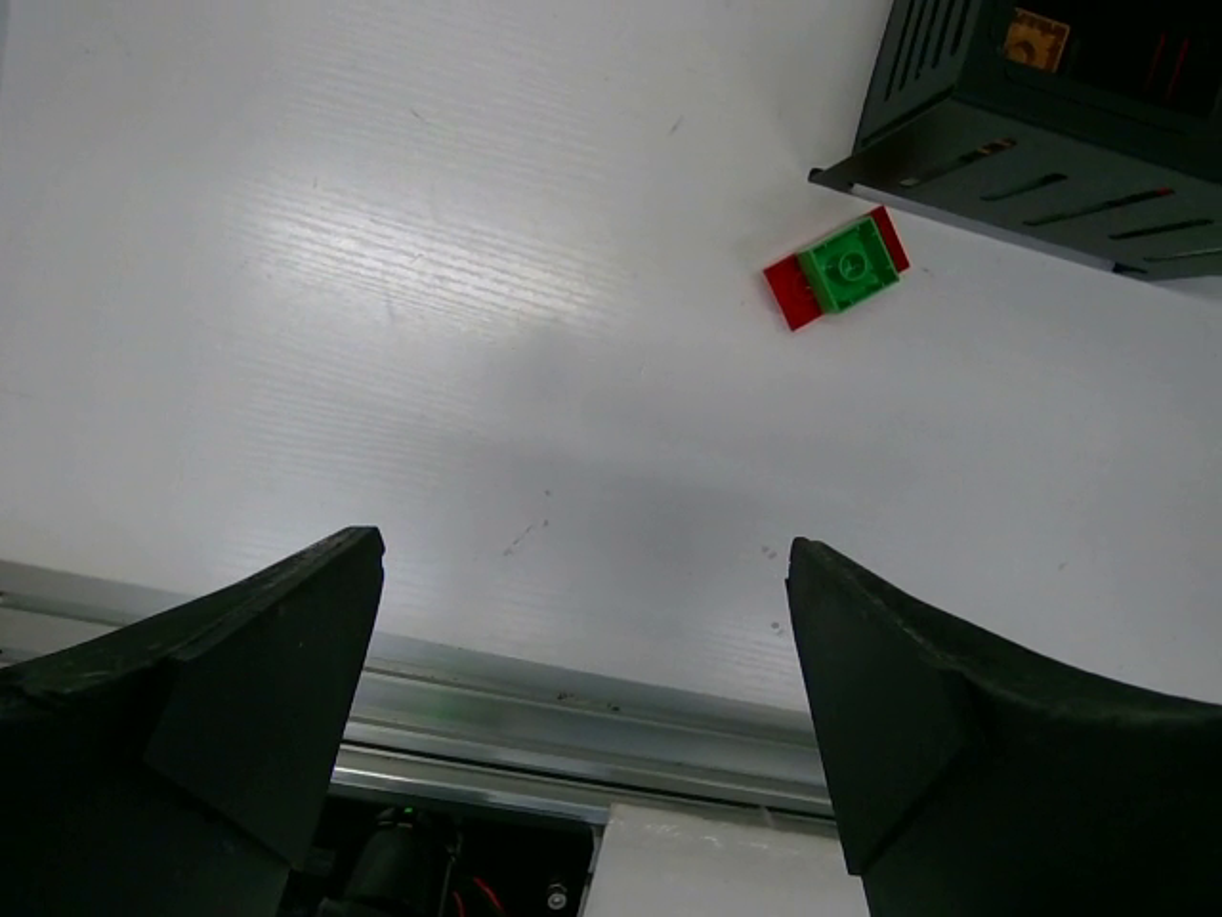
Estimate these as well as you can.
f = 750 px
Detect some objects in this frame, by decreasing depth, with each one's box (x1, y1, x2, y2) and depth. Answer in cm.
red toy brick: [764, 256, 823, 331], 34.7 cm
red toy brick: [869, 206, 911, 273], 34.1 cm
green toy brick: [798, 216, 899, 313], 33.9 cm

